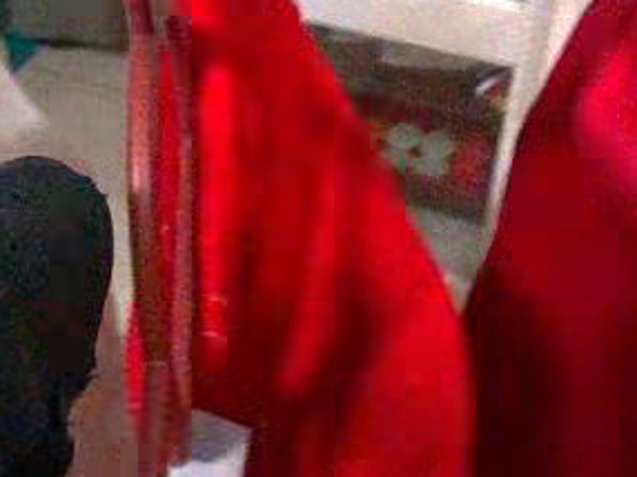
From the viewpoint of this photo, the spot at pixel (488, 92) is 84 centimetres away.
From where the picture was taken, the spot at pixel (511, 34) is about 73 centimetres away.
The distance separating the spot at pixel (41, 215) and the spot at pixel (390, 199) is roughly 13 centimetres.
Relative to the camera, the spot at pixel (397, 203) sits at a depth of 21 centimetres.
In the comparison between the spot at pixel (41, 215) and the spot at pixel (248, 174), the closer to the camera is the spot at pixel (41, 215).
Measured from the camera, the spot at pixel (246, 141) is 22 centimetres away.
